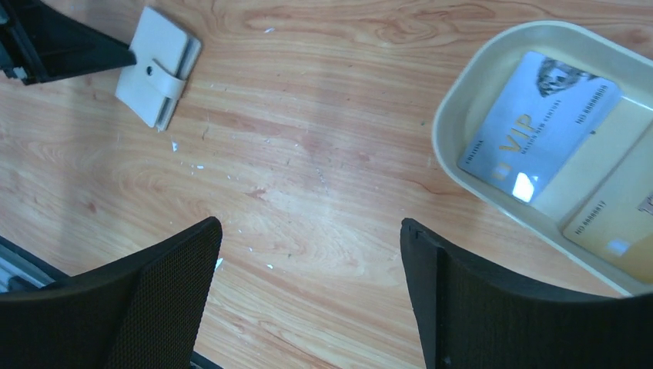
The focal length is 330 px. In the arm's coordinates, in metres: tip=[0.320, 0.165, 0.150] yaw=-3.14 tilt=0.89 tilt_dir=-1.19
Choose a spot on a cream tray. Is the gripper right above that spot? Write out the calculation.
Cream tray: pixel (455, 115)
Going straight down, the gripper lands at: (383, 198)
Gap right in the picture ~ 0.055 m
Gap up in the picture ~ 0.061 m
Picture right, in the arm's axes = (cos(yaw), sin(yaw)) = (cos(-3.14), sin(-3.14)) = (-1.000, -0.002)
Picture up, in the arm's axes = (-sin(yaw), cos(yaw)) = (0.002, -1.000)
Move = gap right * picture right + gap up * picture up = 0.055 * (-1.000, -0.002) + 0.061 * (0.002, -1.000) = (-0.055, -0.061) m
Goal = tip + move = (0.320, 0.165) + (-0.055, -0.061) = (0.265, 0.104) m
Length of the move = sqrt((-0.055)**2 + (-0.061)**2) = 0.082 m
Lined up (within 0.02 m)? 0.082 >= 0.02, so no
